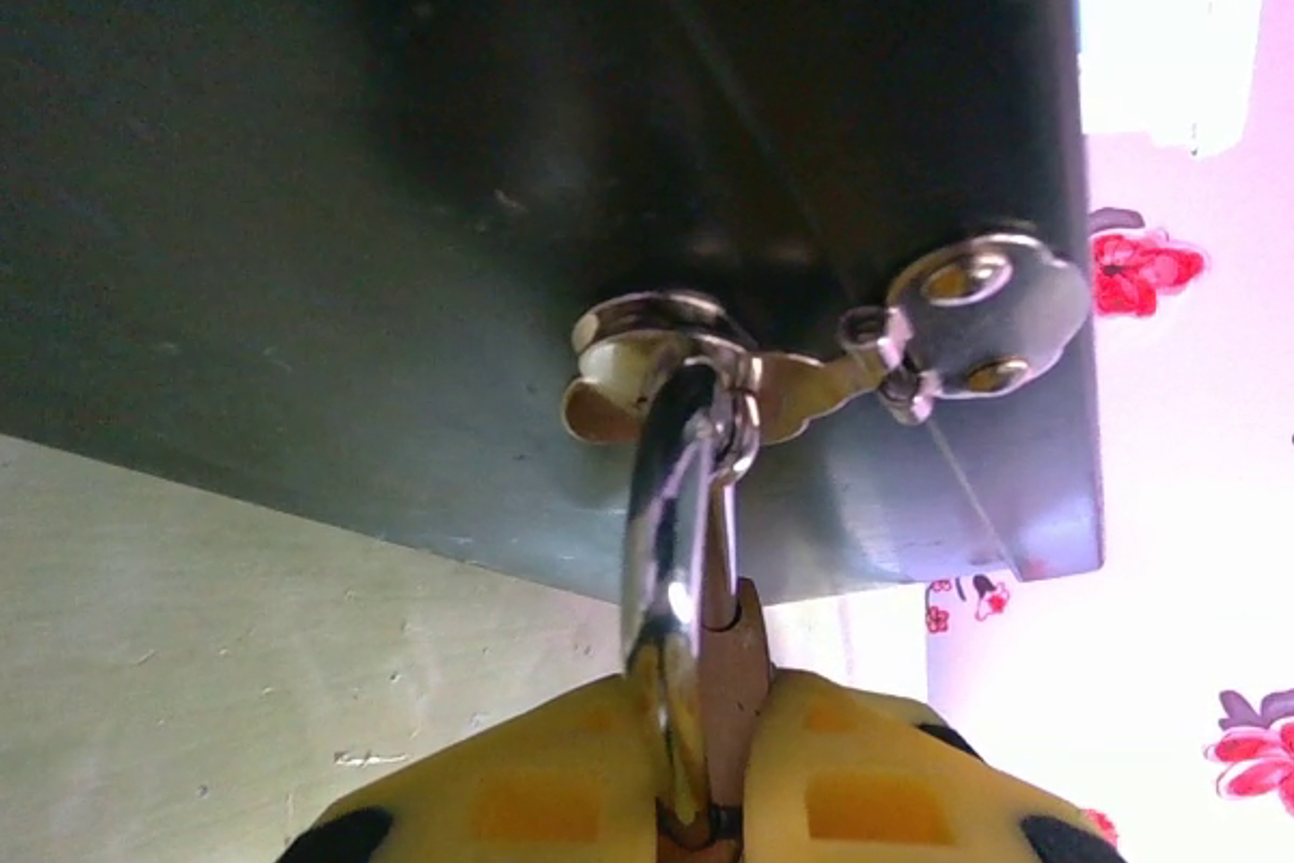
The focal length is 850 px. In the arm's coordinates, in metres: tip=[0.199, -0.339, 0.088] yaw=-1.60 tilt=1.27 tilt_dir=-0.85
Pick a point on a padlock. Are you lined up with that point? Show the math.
Padlock: pixel (673, 603)
Spot straight below the gripper: (244, 643)
Offset right in the picture: about -0.035 m (measured parallel to the ground, though from here the point appears right of the landing spot)
Offset up in the picture: about 0.009 m
Picture right, in the arm's axes = (cos(yaw), sin(yaw)) = (cos(-1.60), sin(-1.60)) = (-0.029, -1.000)
Picture up, in the arm's axes = (-sin(yaw), cos(yaw)) = (1.000, -0.029)
Move = offset right * picture right + offset up * picture up = -0.035 * (-0.029, -1.000) + 0.009 * (1.000, -0.029) = (0.010, 0.035) m
Target = tip + move = (0.199, -0.339) + (0.010, 0.035) = (0.209, -0.304) m
Distance to move = sqrt(0.010^2 + 0.035^2) = 0.036 m
Lined up (within 0.02 m)? 0.036 >= 0.02, so no
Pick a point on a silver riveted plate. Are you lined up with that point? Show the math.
Silver riveted plate: pixel (982, 322)
Spot straight below the gripper: (244, 643)
Offset right in the picture: about -0.028 m (measured parallel to the ground, though from here the point appears right of the landing spot)
Offset up in the picture: about 0.029 m
Picture right, in the arm's axes = (cos(yaw), sin(yaw)) = (cos(-1.60), sin(-1.60)) = (-0.029, -1.000)
Picture up, in the arm's axes = (-sin(yaw), cos(yaw)) = (1.000, -0.029)
Move = offset right * picture right + offset up * picture up = -0.028 * (-0.029, -1.000) + 0.029 * (1.000, -0.029) = (0.030, 0.027) m
Target = tip + move = (0.199, -0.339) + (0.030, 0.027) = (0.229, -0.312) m
Distance to move = sqrt(0.030^2 + 0.027^2) = 0.040 m
Lined up (within 0.02 m)? 0.040 >= 0.02, so no
